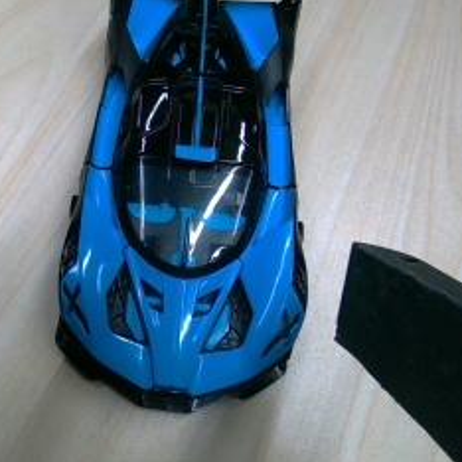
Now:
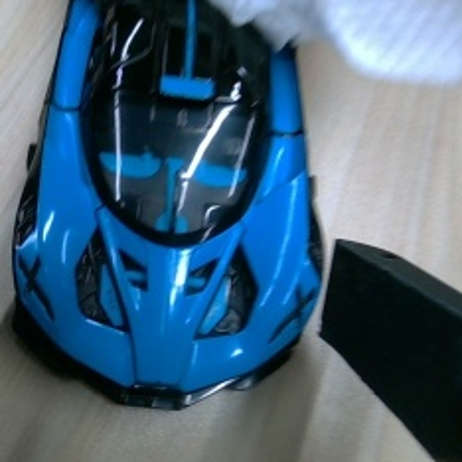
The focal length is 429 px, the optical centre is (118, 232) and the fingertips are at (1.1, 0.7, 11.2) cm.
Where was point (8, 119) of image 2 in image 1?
[53, 168]
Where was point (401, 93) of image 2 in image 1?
[385, 149]
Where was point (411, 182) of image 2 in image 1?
[393, 224]
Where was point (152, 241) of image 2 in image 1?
[167, 273]
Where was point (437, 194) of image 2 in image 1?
[415, 234]
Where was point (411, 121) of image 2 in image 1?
[393, 172]
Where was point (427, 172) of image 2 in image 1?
[407, 216]
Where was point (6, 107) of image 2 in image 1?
[51, 158]
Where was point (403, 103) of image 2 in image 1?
[386, 157]
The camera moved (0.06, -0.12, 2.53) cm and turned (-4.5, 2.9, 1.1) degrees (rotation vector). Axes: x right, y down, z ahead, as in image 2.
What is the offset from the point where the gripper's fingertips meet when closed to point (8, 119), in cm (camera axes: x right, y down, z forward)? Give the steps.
Match in image 1: (53, 168)
Lens distortion: small
With the camera's turn undone = (53, 168) rotated by (4.5, -2.9, -1.1) degrees = (28, 134)
Shift in x = 28 - 8 = 20 px
Pixels from centre = 28 - 118 = -90 px
Depth = (focal length · move right - pixels from centre · move ahead) / shift = (429 · 0.06 - (-90) · 2.53) / 20 = (25.74 - (-227.7)) / 20 = 253.44 / 20 = 12.7 cm
Right of the camera = (x - centre x) · depth / focal length = (8 - 118) · 12.7 / 429 = -3.3 cm
Down from the camera = (y - centre y) · depth / focal length = (119 - 232) · 12.7 / 429 = -3.3 cm
Offset = (right, down, depth) - fingertips = (-3.3, -3.3, 12.7) - (1.1, 0.7, 11.2) = (-4.4, -4.0, 1.5) cm
Between the fingers? no
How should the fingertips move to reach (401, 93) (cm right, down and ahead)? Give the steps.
Match in image 1: (385, 149)
Lens distortion: small
With the camera's turn undone = (385, 149) rotated by (4.5, -2.9, -1.1) degrees = (358, 112)
Shift in x = 358 - 401 = -43 px
Pixels from centre = 358 - 118 = 240 px
Depth = (focal length · move right - pixels from centre · move ahead) / shift = (429 · 0.06 - 240 · 2.53) / (-43) = (25.74 - 607.2) / (-43) = -581.46 / (-43) = 13.5 cm
Right of the camera = (x - centre x) · depth / focal length = (401 - 118) · 13.5 / 429 = 8.9 cm
Down from the camera = (y - centre y) · depth / focal length = (93 - 232) · 13.5 / 429 = -4.4 cm
Offset = (right, down, depth) - fingertips = (8.9, -4.4, 13.5) - (1.1, 0.7, 11.2) = (7.8, -5.1, 2.3) cm
Between the fingers? no
